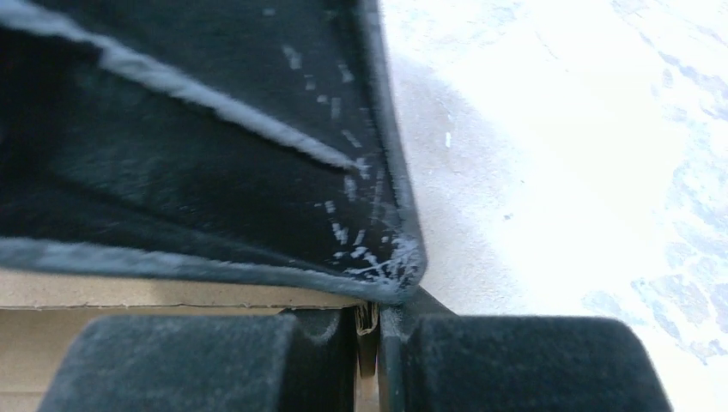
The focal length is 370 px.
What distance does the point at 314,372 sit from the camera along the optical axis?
1.82 inches

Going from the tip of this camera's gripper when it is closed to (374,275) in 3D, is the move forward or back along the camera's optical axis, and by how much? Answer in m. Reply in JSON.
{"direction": "back", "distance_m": 0.073}

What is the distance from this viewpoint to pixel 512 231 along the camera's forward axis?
0.19m

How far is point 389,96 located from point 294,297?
0.05 meters

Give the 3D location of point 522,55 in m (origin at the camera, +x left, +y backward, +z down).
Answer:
(-0.092, -0.226, -0.096)

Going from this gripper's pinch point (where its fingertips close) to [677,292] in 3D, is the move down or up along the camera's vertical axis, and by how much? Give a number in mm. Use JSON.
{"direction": "down", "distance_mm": 25}

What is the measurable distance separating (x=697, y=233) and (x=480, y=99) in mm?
134

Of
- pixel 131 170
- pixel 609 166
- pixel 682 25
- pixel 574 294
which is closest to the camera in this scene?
pixel 131 170

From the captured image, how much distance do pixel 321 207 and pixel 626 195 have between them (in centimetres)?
19.9

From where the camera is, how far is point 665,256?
0.19 m

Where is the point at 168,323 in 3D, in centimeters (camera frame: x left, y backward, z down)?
(1.9, -3.4, 1.0)

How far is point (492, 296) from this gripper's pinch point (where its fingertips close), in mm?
75

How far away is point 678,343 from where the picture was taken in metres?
0.18

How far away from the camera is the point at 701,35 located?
23.1 cm

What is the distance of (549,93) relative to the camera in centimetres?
21.8

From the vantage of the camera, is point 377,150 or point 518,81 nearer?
point 377,150

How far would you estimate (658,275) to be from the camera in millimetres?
188

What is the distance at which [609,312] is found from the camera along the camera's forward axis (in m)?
0.18

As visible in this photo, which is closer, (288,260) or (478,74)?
(288,260)

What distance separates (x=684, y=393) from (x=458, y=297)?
0.11 metres

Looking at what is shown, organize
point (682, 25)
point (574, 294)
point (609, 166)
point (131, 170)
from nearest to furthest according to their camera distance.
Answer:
point (131, 170)
point (574, 294)
point (609, 166)
point (682, 25)

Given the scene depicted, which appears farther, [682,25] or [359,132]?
[682,25]

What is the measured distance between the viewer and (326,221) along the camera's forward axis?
0.219 feet

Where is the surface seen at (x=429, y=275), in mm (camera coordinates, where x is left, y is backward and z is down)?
(-29, -186, 32)

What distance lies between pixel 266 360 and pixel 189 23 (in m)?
0.04

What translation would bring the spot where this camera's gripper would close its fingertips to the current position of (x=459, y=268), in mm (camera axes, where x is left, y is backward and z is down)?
(-46, -38, 13)

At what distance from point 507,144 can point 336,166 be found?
0.17m
